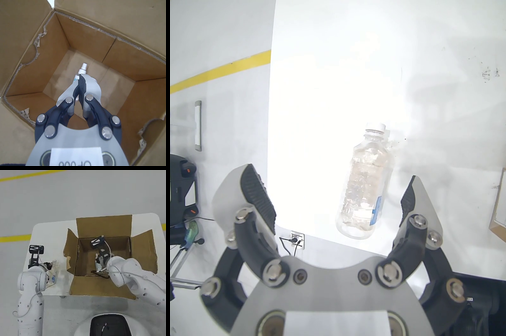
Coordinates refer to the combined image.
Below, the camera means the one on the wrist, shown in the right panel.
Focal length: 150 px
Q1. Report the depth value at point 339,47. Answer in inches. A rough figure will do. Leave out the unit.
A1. 11

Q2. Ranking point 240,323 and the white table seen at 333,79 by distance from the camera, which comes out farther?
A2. white table seen at 333,79

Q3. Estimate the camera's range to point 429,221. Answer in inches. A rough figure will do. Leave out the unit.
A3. 3

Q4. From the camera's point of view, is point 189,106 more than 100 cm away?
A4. Yes

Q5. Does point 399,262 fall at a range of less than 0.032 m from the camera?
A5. No

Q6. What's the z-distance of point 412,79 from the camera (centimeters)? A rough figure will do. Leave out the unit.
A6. 25

